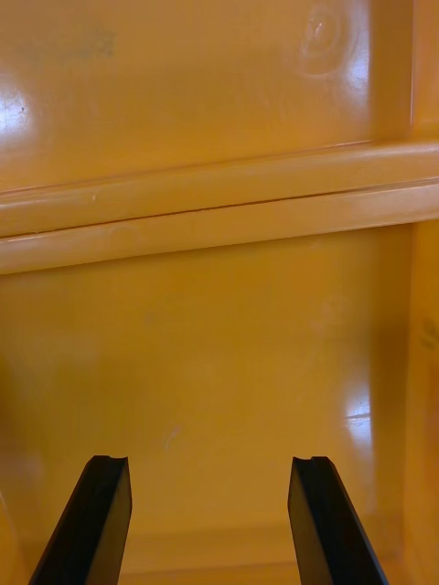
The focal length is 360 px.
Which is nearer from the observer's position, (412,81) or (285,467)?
(412,81)

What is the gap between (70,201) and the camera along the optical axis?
0.145 m

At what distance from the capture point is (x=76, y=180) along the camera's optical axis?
0.203 metres

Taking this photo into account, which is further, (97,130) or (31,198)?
(97,130)

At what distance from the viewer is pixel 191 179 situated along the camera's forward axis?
0.142 metres

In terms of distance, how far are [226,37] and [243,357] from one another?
182 mm

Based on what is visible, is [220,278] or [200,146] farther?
[220,278]

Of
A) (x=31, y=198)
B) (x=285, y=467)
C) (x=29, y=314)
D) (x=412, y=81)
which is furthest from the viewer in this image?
(x=285, y=467)

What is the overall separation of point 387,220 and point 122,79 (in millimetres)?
151

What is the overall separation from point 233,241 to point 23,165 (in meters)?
0.137

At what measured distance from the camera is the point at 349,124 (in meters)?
0.194

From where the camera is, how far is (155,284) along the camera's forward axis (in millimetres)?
221

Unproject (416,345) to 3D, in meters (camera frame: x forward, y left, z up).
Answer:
(0.224, -0.128, -0.034)

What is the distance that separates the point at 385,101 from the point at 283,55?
6.0 cm

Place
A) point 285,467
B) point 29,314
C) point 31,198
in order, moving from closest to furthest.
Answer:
1. point 31,198
2. point 29,314
3. point 285,467

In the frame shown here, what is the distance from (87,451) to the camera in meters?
0.259

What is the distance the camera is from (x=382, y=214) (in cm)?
14.5

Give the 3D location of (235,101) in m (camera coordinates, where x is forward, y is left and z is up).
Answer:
(0.191, -0.013, 0.102)

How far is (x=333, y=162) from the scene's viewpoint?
0.139 metres

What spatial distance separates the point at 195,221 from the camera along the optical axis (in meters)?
0.146

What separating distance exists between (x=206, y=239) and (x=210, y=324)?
91mm

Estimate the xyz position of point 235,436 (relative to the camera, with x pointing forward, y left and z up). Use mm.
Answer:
(254, -17, -102)

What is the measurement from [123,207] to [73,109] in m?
0.089
